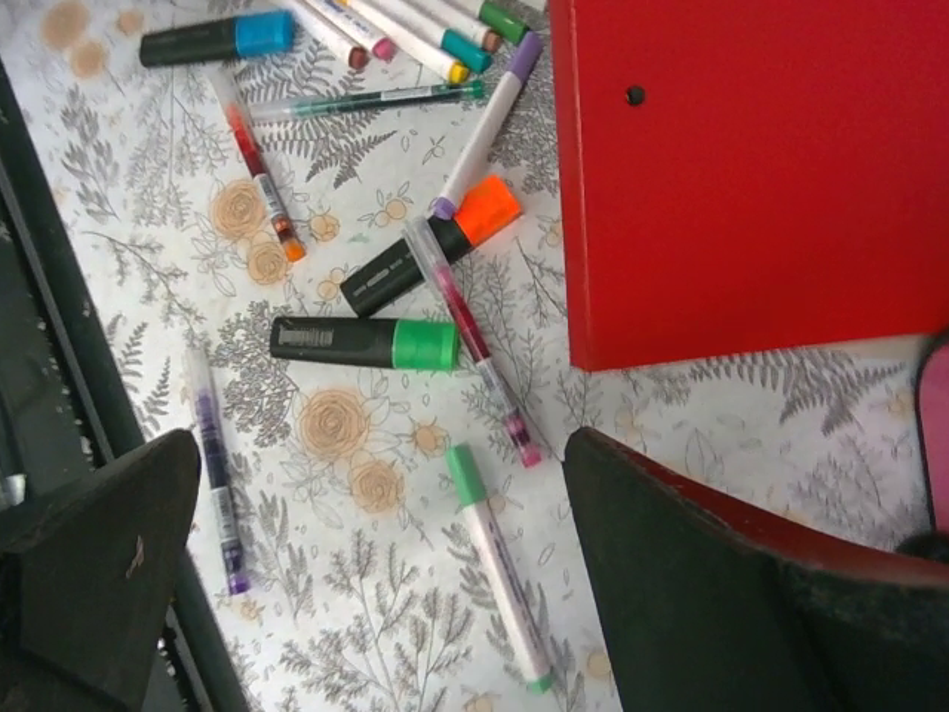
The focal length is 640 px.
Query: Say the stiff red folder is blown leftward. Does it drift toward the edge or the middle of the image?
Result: the middle
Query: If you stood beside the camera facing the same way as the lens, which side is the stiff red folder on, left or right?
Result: right
